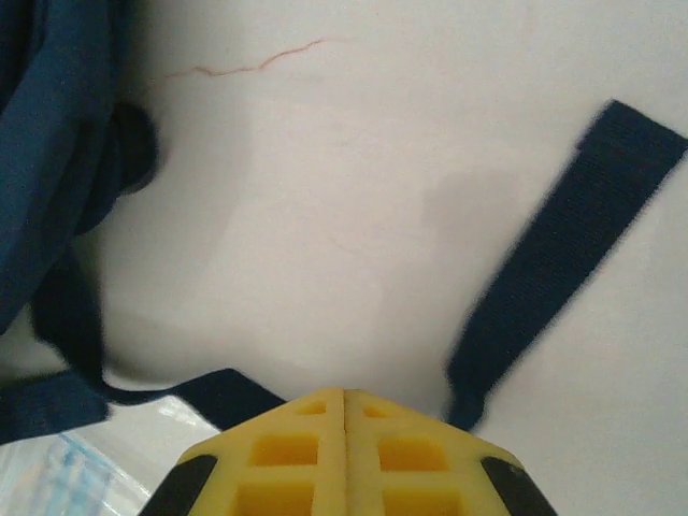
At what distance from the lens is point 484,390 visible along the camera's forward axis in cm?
12.8

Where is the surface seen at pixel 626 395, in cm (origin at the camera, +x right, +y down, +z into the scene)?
(8.4, 4.0, 12.4)

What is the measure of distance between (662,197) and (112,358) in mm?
201

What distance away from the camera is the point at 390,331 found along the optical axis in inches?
5.51

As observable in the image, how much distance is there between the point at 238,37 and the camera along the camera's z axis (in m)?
0.143

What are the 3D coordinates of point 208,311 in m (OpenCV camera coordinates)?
(-0.050, 0.020, 0.158)

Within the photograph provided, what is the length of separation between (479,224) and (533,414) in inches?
2.41

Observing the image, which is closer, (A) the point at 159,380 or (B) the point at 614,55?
(B) the point at 614,55

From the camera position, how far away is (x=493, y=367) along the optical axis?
12.6 cm

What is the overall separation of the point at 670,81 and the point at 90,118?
0.162 metres

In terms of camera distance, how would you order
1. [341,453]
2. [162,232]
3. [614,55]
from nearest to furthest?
1. [341,453]
2. [614,55]
3. [162,232]

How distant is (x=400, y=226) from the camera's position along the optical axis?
0.135 metres

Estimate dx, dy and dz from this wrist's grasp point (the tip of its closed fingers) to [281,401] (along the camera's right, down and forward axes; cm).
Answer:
(-2.3, 1.8, 5.9)

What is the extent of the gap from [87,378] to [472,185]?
0.163 meters

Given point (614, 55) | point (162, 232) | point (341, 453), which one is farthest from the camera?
point (162, 232)

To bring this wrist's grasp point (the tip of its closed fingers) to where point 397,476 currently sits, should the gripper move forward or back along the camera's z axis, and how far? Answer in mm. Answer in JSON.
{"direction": "back", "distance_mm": 34}

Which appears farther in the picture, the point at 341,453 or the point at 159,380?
the point at 159,380

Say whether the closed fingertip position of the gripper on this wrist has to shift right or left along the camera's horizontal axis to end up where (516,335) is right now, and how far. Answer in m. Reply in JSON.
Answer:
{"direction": "right", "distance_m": 0.050}

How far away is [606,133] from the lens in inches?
4.53

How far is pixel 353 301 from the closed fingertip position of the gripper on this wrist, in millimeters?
52

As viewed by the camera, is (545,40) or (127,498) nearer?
(545,40)

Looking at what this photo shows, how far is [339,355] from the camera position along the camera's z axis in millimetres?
146

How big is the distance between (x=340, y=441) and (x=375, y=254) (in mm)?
78

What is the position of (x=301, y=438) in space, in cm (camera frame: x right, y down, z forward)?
(-0.7, 3.1, 7.2)

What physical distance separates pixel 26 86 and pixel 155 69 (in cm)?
4.9

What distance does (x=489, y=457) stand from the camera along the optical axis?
0.063 meters

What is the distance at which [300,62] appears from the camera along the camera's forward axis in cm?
13.8
